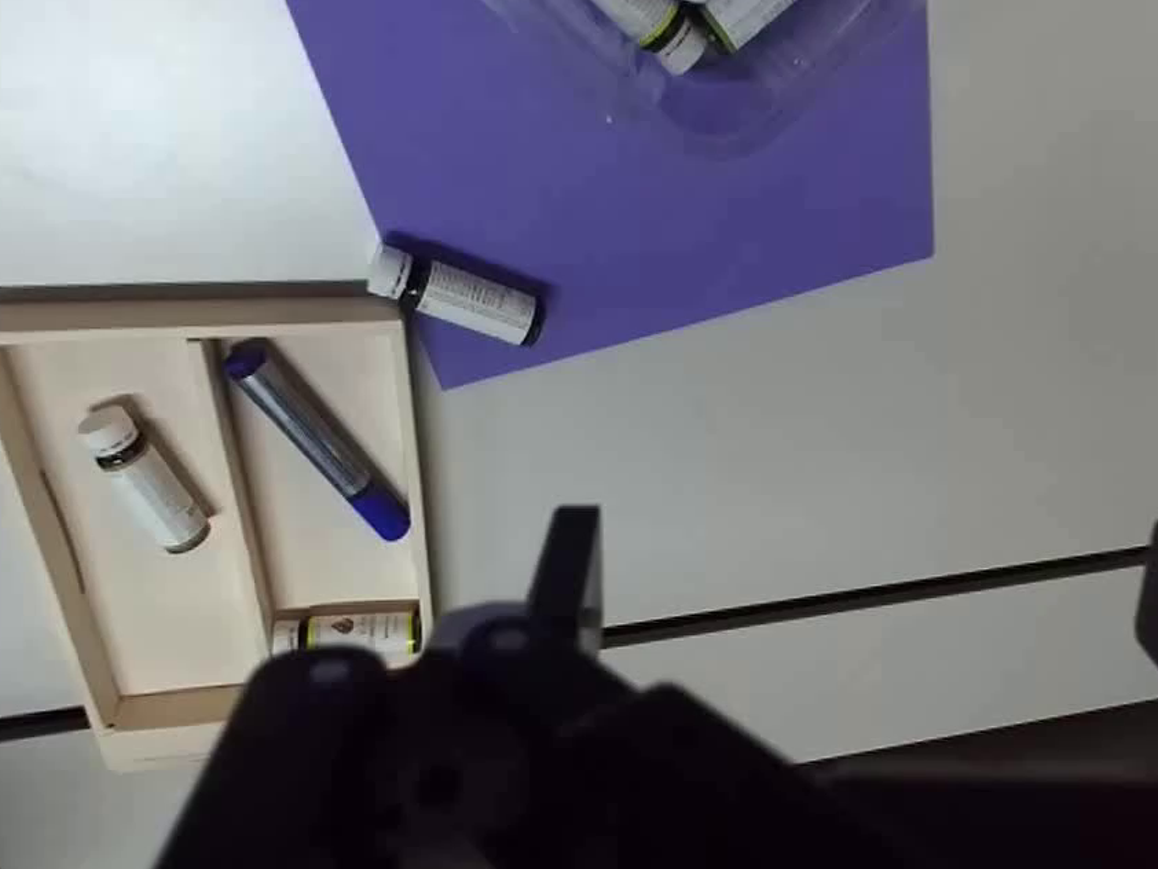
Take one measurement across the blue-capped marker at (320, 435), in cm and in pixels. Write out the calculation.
True span ≈ 13.1 cm
Endpoints: (235, 345), (409, 528)
Span in pixels = √((409 − 235)² + (528 − 345)²) = 253 px
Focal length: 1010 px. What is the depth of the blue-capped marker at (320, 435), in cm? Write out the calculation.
Depth = focal length × true span ÷ span in pixels = 1010 × 13.1 ÷ 253 = 52.3 cm
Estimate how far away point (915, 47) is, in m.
0.45
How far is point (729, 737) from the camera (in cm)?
9.2
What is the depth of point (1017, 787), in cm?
9.6
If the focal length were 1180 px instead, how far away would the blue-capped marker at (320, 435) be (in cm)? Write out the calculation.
Depth = focal length × true span ÷ span in pixels = 1180 × 13.1 ÷ 253 = 61.1 cm
